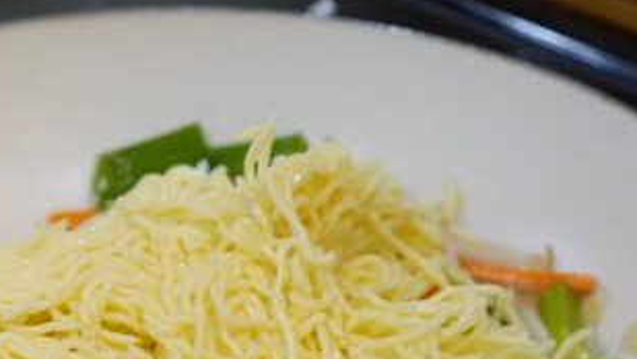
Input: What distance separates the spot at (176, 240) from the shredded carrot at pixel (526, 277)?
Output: 3 in.
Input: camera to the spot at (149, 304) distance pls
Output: 22 in.
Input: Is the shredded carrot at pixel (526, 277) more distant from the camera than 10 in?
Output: Yes.
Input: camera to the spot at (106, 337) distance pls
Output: 22 in.
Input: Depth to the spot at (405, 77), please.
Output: 26 in.
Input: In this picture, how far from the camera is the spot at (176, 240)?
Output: 23 in.
